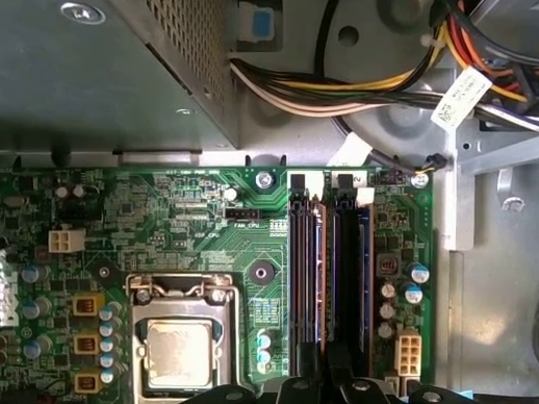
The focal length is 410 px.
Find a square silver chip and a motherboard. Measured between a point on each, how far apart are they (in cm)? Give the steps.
Square silver chip: pixel (179, 344), depth ≈ 19.1 cm
Motherboard: pixel (121, 292), depth ≈ 19.4 cm
Offset across the image ≈ 3.7 cm
Depth offset = 19.4 - 19.1 = 0.3 cm
Total distance = √(offset across the image² + depth offset²) = √(3.7² + 0.3²) = 3.7 cm
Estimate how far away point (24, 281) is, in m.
0.195
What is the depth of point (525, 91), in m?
0.171
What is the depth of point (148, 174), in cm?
19.3
